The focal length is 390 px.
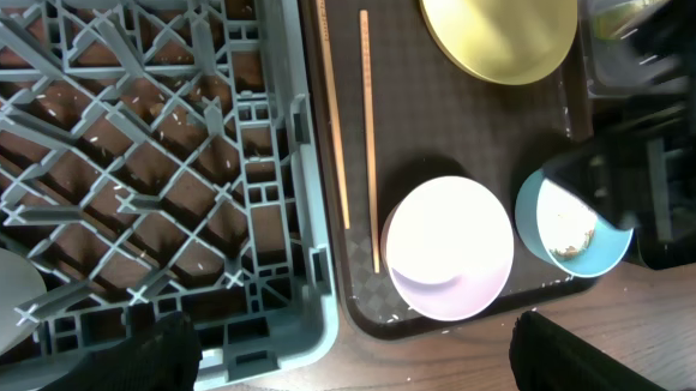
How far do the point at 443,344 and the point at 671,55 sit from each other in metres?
0.28

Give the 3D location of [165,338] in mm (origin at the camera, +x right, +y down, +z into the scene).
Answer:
(-38, 30, 80)

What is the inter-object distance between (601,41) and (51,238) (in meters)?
0.55

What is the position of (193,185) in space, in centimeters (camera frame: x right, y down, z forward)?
(-12.1, -0.8, 30.5)

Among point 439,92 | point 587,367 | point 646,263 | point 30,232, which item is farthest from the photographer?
point 646,263

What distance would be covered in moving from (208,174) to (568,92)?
38.2 centimetres

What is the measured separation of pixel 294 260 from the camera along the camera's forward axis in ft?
1.05

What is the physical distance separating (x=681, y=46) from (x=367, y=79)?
22.1 cm

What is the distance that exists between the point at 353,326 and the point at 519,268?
0.599 feet

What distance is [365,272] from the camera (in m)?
0.35

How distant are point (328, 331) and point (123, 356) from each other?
183 millimetres

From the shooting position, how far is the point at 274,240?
31.8 cm

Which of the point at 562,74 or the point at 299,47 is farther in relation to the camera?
the point at 562,74

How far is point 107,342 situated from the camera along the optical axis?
28.0cm

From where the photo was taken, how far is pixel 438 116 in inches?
14.84

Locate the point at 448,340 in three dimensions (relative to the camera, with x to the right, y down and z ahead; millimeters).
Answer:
(96, 139, 372)

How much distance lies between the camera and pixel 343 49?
0.35 metres

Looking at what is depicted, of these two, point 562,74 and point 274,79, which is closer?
point 274,79

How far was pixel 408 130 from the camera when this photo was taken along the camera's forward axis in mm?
367

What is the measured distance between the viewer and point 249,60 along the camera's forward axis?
32.0 centimetres

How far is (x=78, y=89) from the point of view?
28.2 centimetres

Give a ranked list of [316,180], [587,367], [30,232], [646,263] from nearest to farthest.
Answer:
[587,367]
[316,180]
[30,232]
[646,263]

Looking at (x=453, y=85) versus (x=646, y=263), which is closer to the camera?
(x=453, y=85)
